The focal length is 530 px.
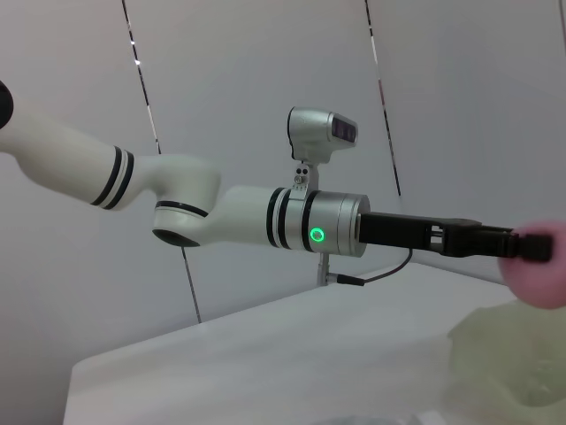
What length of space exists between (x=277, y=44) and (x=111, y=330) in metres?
0.53

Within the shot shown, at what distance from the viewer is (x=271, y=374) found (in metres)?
0.63

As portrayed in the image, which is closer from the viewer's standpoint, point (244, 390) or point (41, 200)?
point (244, 390)

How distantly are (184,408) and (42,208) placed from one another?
1.317ft

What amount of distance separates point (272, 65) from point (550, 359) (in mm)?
603

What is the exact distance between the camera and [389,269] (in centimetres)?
98.8

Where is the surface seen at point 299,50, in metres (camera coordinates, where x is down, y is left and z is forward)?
(-0.274, -0.017, 0.898)

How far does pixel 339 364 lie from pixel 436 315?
0.562 feet

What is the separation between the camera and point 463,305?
2.407 ft

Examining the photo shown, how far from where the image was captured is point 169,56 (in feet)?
2.75

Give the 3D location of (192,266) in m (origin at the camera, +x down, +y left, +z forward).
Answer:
(0.086, 0.160, 0.886)

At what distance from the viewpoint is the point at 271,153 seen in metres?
0.90

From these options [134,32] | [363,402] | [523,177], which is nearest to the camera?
[363,402]

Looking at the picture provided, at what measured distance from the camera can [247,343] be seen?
75.2cm

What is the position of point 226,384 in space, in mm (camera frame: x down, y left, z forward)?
(200, 73, 629)

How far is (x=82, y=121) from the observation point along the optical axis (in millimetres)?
815

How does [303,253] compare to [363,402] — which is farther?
[303,253]

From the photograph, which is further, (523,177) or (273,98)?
(273,98)

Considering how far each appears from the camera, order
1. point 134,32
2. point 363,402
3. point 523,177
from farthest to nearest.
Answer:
point 134,32
point 523,177
point 363,402

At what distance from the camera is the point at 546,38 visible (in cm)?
58.9

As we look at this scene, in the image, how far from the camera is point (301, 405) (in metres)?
0.54

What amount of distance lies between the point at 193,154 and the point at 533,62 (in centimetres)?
50.6

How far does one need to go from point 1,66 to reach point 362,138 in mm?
574
